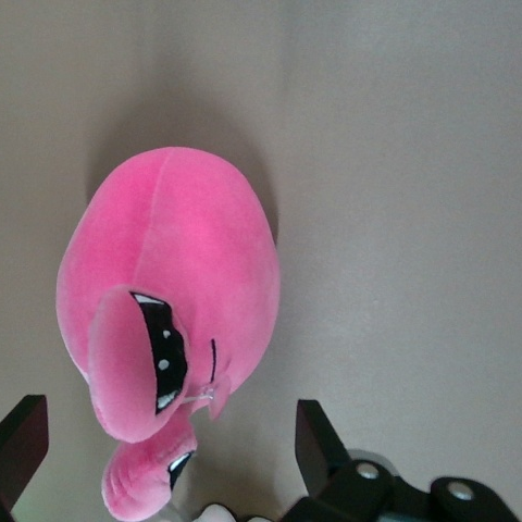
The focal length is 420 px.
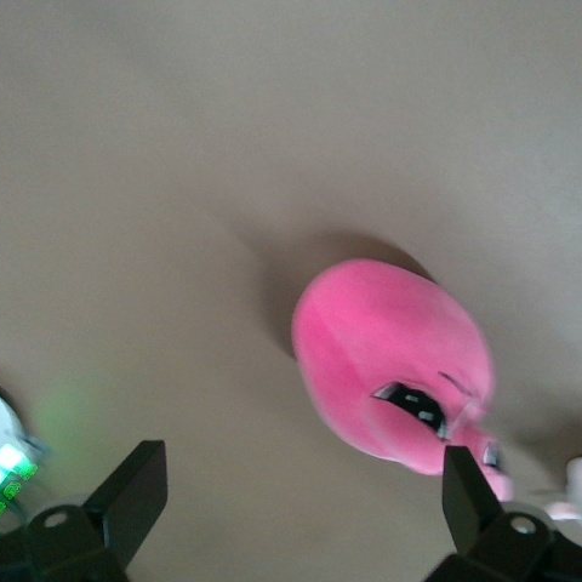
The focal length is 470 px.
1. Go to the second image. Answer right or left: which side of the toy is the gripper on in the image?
left
